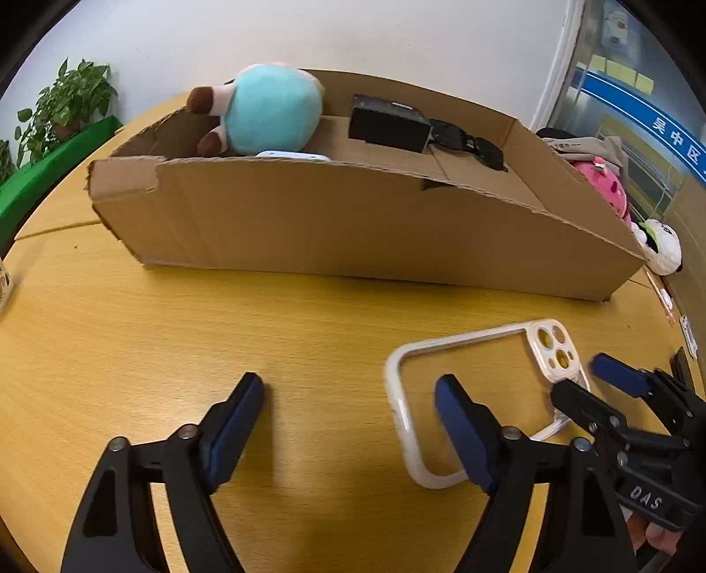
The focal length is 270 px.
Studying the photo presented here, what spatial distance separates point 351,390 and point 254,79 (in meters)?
0.255

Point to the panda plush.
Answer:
[659, 246]

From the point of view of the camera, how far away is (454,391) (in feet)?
0.325

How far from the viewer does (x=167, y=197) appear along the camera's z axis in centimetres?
9.7

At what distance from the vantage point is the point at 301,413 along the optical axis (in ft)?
0.378

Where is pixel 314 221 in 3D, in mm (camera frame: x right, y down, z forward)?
(-15, -36, 117)

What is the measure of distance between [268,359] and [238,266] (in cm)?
6.0

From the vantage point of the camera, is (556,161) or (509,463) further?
(556,161)

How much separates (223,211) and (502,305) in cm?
17.9

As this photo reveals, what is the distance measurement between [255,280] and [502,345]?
15.6cm

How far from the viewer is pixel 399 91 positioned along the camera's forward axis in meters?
0.328

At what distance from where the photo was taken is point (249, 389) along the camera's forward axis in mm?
97

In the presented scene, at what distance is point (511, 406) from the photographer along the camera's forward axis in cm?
12.6

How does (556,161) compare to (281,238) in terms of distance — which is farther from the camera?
(556,161)

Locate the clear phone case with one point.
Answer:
(480, 397)

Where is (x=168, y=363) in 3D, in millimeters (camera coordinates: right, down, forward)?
(-93, 31, 116)

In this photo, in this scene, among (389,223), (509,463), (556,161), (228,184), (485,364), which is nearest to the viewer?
(509,463)

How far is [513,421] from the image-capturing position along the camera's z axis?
0.397ft

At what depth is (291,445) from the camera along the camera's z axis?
4.16 inches
